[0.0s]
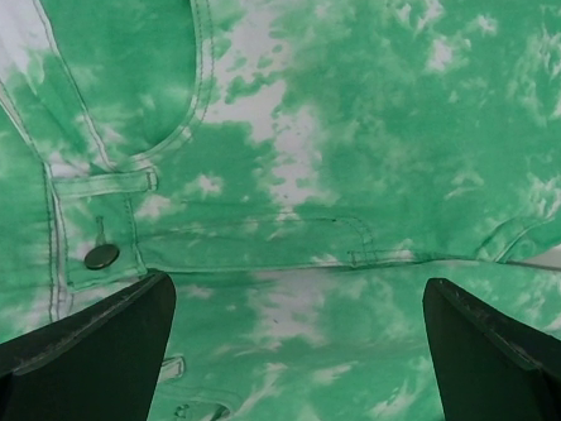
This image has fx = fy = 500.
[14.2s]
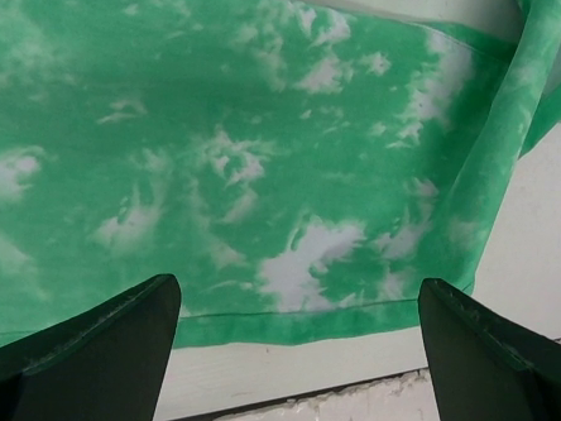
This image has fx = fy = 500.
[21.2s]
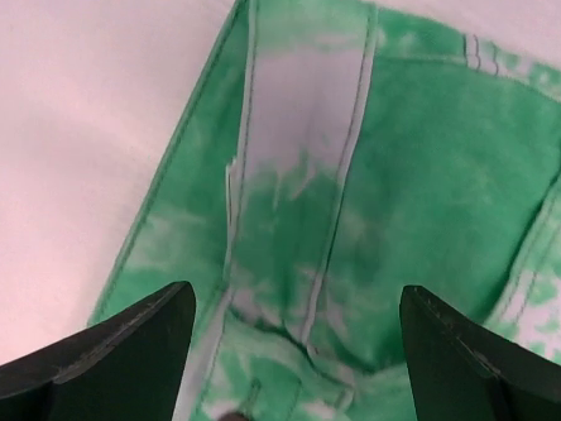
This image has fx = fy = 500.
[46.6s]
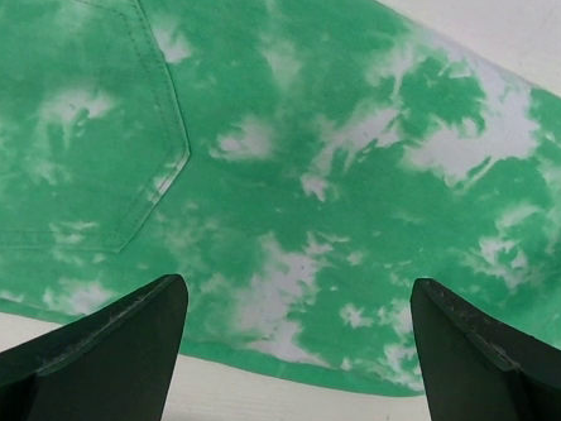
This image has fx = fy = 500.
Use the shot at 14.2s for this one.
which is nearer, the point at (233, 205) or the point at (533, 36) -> the point at (533, 36)
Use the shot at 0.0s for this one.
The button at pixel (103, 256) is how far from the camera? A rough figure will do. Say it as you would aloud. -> eleven inches
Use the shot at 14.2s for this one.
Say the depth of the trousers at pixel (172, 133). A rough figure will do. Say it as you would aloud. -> ten inches
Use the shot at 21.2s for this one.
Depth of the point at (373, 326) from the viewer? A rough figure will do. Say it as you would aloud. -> seven inches
